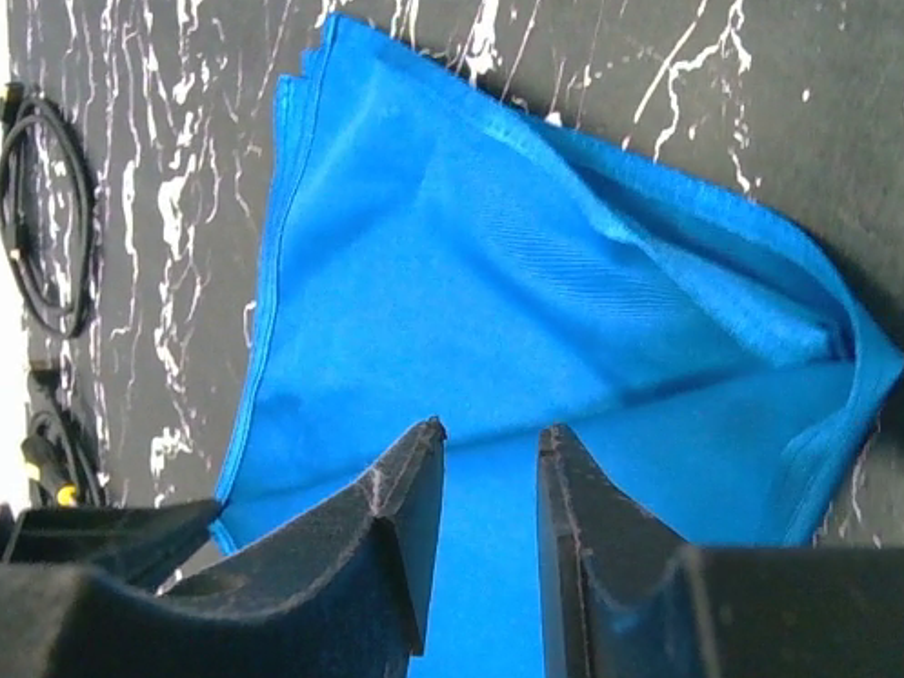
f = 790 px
Query: To get my fingers lined up with the cloth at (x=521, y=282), which way and how far do I move sideways?
Result: right 0.008 m
Query: After going 0.21 m forward, am I still short of the cloth? (Y/N)
Result: N
